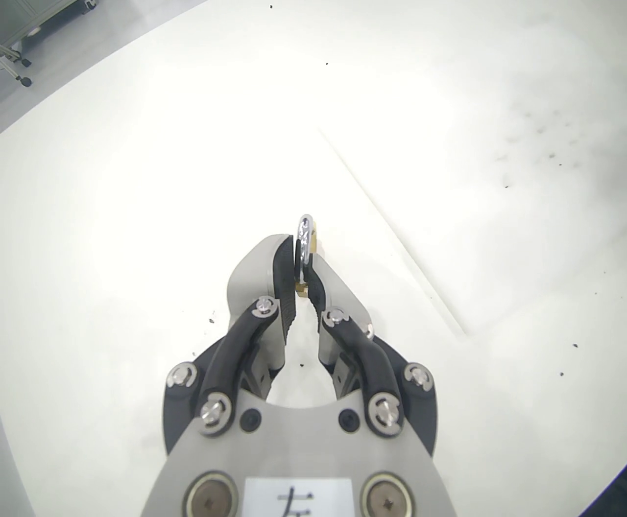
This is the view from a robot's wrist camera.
Tell me how far into the scene the spot at column 390, row 246 sits, measured from the camera.
Approximately 0.171 m.
depth of the spot at column 325, row 22
Approximately 0.235 m.
How far from the camera would you say the spot at column 392, row 151 is?
Approximately 0.189 m.
Measure the straight-line distance from the spot at column 398, row 37 to the spot at column 325, row 22.
Approximately 0.080 m.
How far are the spot at column 240, row 79 and the spot at column 304, row 209 from each other?
Approximately 0.159 m.
